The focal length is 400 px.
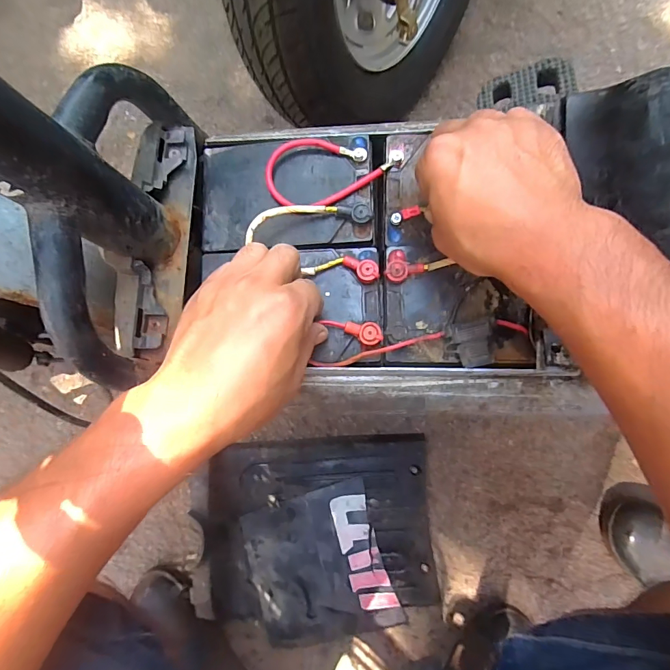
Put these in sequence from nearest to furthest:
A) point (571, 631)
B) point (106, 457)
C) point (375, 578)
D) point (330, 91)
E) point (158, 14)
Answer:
point (106, 457) → point (571, 631) → point (330, 91) → point (375, 578) → point (158, 14)

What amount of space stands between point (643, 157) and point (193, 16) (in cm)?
79.3

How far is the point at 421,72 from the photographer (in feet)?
2.089

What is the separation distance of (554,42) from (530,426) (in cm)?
63.5

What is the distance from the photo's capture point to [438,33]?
0.609 m

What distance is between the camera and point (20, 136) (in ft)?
0.651

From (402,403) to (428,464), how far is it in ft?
0.942

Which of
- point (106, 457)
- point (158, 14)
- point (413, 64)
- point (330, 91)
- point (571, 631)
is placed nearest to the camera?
point (106, 457)

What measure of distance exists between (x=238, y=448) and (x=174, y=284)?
320 millimetres

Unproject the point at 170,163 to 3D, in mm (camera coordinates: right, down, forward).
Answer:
(-137, -143, 338)

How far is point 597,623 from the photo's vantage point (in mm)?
270

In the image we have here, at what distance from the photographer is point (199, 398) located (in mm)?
216

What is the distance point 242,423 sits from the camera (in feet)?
0.740

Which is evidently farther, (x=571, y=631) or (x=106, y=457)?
(x=571, y=631)

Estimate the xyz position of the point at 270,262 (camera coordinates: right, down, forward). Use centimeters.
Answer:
(-4.2, -4.7, 26.2)

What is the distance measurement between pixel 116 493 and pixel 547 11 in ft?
3.034

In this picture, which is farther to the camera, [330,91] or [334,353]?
[330,91]

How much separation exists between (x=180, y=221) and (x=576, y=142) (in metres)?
0.310

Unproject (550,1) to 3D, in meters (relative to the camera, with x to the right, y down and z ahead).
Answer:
(0.367, -0.569, 0.691)

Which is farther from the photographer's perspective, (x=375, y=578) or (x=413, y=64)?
(x=413, y=64)

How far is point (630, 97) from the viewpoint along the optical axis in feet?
0.900

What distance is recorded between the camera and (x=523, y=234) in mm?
213

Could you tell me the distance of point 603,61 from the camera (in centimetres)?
65.9
